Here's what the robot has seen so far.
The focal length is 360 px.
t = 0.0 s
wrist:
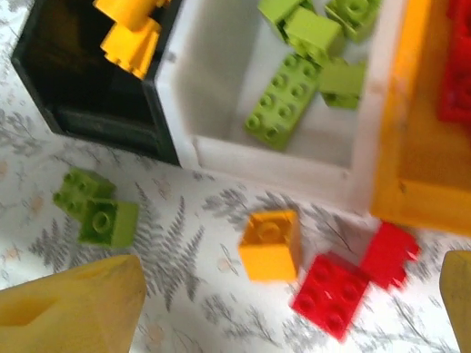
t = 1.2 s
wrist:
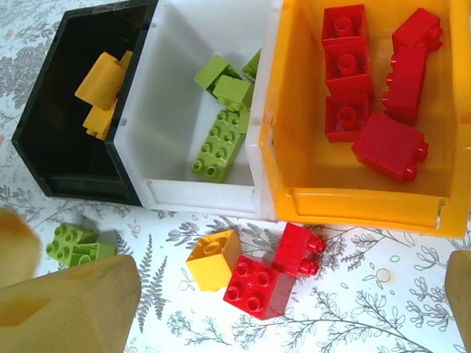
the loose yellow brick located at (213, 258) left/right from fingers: 55 mm left
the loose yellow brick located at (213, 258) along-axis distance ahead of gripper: 125 mm
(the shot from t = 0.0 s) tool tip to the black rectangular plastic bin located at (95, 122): 209 mm
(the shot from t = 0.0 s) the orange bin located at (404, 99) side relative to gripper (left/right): Right
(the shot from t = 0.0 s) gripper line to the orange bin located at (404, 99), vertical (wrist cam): 21 mm up
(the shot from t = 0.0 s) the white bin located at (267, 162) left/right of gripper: Left
